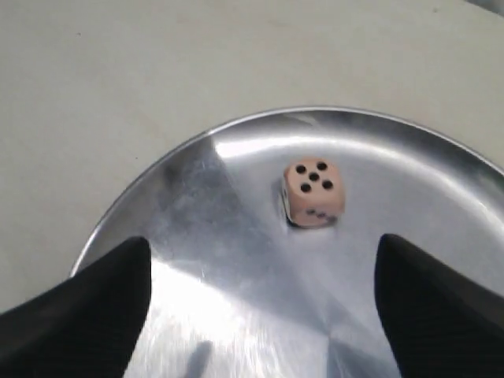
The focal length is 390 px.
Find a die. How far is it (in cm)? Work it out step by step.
Position in the image: (312, 188)
Edges: (313, 157), (313, 226)
Size in the image = 226 − 157 = 69 px
Physical size ≈ 3.8 cm
Depth = focal length × physical size / size in the image = 390 × 3.8 / 69 = 21.5 cm
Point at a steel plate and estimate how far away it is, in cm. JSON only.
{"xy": [260, 297], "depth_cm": 20.1}
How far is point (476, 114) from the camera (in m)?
0.265
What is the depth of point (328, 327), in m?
0.193
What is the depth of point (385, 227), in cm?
21.9
